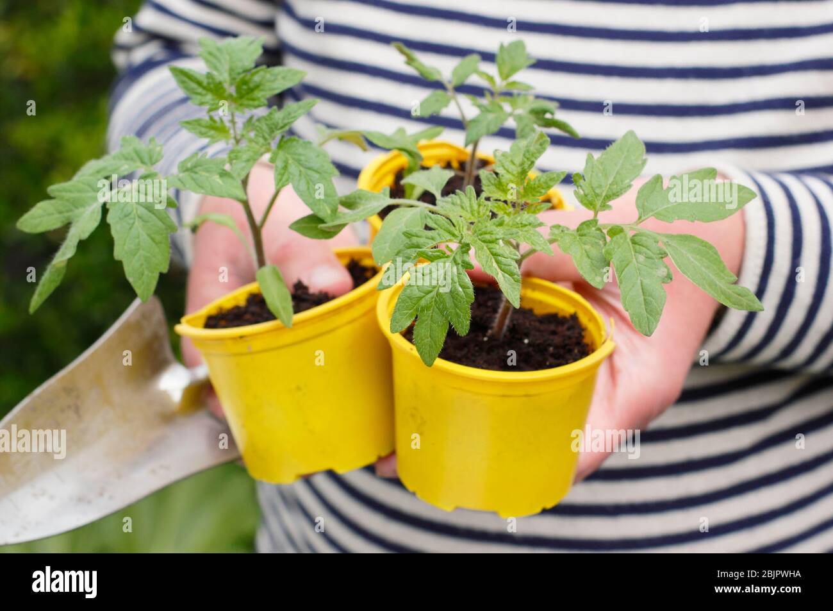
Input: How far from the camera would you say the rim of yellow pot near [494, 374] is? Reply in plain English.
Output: Seen from the camera, the rim of yellow pot near [494, 374] lies at a depth of 43.1 cm.
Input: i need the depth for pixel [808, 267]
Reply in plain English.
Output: Relative to the camera, pixel [808, 267] sits at a depth of 51.9 cm.
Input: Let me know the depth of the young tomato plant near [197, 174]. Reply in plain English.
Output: The distance from the camera to the young tomato plant near [197, 174] is 43.3 cm.
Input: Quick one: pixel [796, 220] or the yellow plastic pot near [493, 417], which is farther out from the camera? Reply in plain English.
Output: In terms of distance to the camera, between the yellow plastic pot near [493, 417] and pixel [796, 220] the larger belongs to pixel [796, 220].
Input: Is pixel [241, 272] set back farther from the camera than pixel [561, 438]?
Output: yes
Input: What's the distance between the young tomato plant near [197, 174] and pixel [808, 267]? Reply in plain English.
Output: Straight-line distance, the young tomato plant near [197, 174] to pixel [808, 267]: 27.7 cm.
